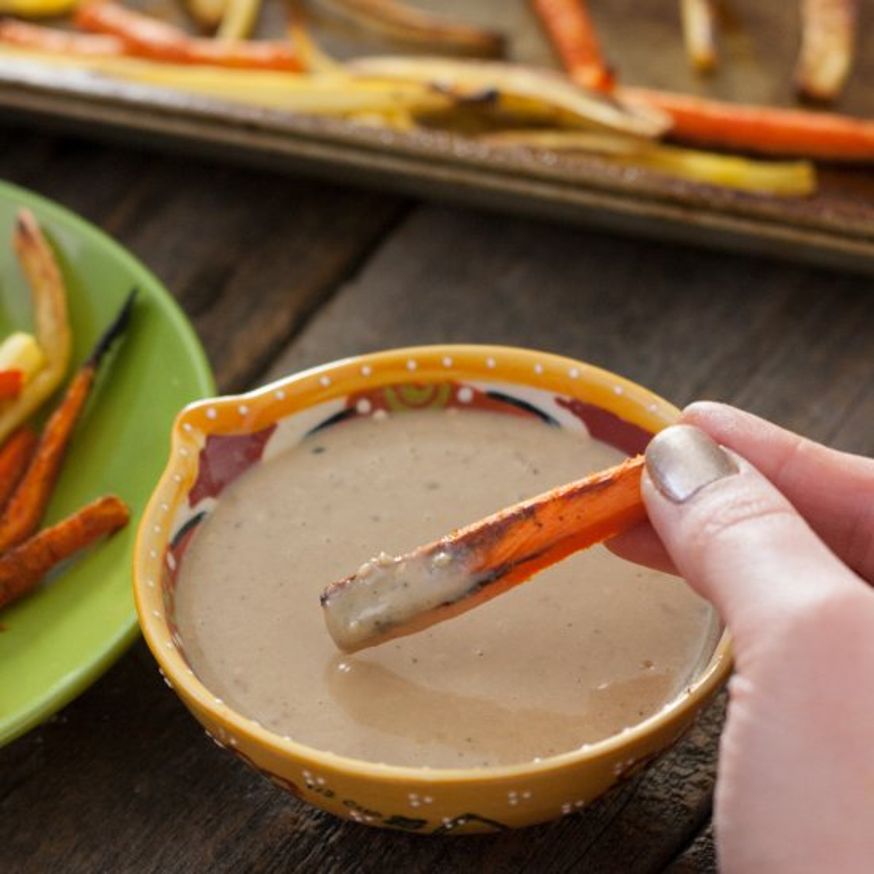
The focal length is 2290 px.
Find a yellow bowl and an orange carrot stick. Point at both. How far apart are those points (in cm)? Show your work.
Yellow bowl: at (386, 781), depth ~ 37.3 cm
Orange carrot stick: at (480, 558), depth ~ 39.4 cm
Gap across the image ~ 3.8 cm
Depth gap = 39.4 - 37.3 = 2.1 cm
Straight-line distance = sqrt(gap across the image**2 + depth gap**2) = sqrt(3.8**2 + 2.1**2) = 4.3 cm
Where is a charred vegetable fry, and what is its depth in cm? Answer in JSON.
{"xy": [671, 159], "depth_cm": 59.9}
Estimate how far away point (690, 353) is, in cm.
55.1
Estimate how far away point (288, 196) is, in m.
0.613
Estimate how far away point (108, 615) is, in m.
0.441
